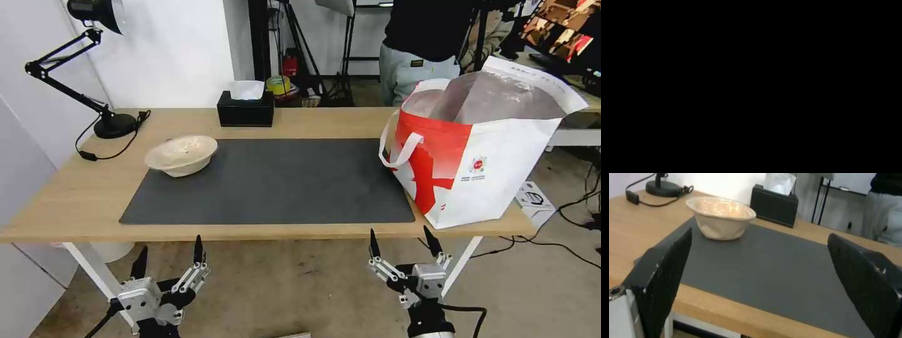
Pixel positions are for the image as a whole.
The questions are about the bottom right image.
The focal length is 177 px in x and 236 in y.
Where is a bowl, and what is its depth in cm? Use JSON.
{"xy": [721, 222], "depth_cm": 48.3}
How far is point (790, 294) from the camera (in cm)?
39.2
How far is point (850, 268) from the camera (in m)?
0.100
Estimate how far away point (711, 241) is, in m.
0.509
